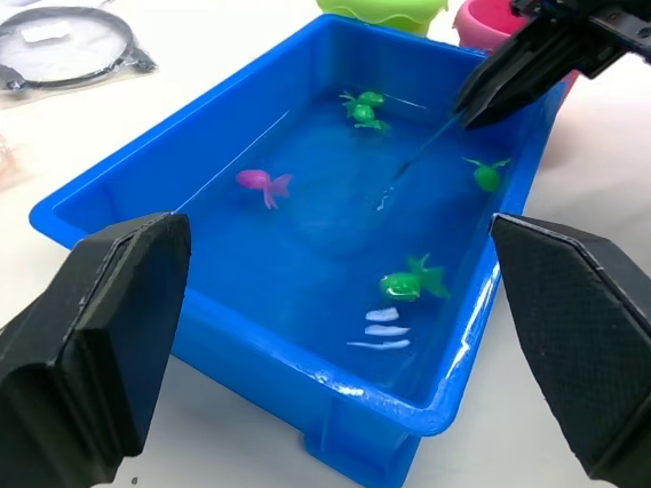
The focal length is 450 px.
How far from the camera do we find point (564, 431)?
7.6 cm

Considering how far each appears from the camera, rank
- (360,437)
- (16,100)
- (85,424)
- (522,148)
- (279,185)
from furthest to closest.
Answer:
(16,100) > (279,185) > (522,148) > (360,437) > (85,424)

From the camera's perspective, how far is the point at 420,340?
0.730 ft

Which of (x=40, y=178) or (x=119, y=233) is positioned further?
(x=40, y=178)

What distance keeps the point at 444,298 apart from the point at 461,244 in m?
0.043

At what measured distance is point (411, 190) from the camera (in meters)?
0.301

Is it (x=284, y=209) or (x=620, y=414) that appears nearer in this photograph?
(x=620, y=414)

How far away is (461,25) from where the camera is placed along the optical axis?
32.4 centimetres

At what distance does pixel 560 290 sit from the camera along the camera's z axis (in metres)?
0.074

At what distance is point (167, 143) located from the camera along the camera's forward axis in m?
0.236

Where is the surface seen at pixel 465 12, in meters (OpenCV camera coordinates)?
(0.102, -0.171, 0.328)

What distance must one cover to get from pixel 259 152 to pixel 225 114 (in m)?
0.054

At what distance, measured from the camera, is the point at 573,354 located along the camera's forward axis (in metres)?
0.071

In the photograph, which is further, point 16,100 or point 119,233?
point 16,100

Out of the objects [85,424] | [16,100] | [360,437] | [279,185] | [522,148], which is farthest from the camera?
[16,100]

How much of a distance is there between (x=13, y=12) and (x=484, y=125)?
53.0 cm

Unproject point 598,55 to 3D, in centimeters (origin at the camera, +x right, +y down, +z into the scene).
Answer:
(14.0, -9.7, 23.0)

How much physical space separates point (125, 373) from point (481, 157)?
12.37 inches

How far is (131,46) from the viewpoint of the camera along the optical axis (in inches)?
17.68

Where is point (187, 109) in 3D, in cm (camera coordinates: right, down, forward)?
(-7.7, -7.5, 24.3)

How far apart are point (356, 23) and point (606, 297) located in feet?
1.057

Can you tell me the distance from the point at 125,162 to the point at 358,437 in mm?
167

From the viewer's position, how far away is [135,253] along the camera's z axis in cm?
6.7
